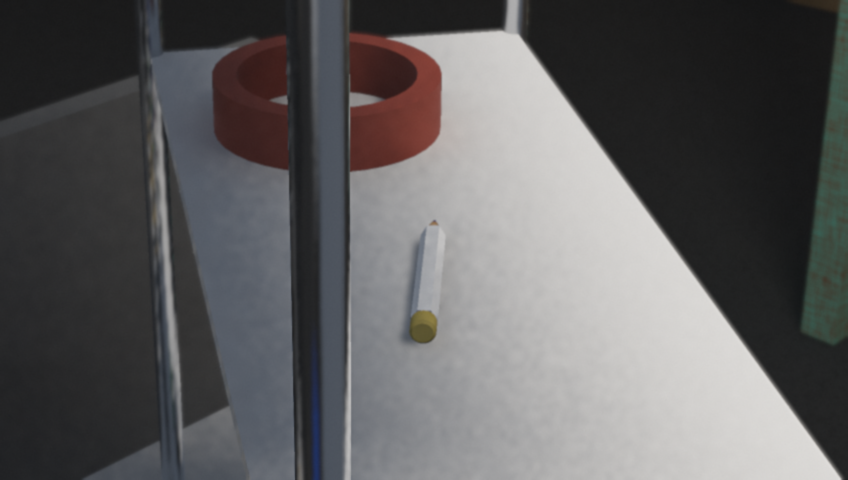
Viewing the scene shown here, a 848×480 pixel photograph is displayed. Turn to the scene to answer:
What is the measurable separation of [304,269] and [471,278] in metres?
0.309

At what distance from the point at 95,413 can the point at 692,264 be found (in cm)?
187.7

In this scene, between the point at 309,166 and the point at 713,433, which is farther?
the point at 713,433

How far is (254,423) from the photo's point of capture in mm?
592

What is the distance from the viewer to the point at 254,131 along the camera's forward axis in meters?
0.761

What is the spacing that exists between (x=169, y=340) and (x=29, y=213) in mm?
213

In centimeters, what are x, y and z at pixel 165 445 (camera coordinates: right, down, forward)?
(-13.2, 10.5, 96.5)

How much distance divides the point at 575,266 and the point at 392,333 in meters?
0.083

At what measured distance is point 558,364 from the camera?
0.627m

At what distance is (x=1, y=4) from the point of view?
3.988 metres

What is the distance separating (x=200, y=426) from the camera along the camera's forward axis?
44.57 inches

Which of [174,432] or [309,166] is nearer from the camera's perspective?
[309,166]

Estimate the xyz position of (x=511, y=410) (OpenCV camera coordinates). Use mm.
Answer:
(28, 54, 601)

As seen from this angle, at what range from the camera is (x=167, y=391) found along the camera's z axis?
0.950 metres

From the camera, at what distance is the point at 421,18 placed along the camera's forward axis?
394.8 centimetres

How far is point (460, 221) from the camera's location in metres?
0.722

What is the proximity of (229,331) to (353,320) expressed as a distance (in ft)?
0.140

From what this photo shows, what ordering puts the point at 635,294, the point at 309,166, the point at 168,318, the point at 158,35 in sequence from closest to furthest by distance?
the point at 309,166 → the point at 635,294 → the point at 158,35 → the point at 168,318

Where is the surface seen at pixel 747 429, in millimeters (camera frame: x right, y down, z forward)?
(101, 59, 593)

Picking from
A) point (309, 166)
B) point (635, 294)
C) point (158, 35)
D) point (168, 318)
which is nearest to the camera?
point (309, 166)

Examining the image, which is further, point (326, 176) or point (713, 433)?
point (713, 433)

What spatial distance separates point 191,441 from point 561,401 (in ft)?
1.792

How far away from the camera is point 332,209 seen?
1.208ft
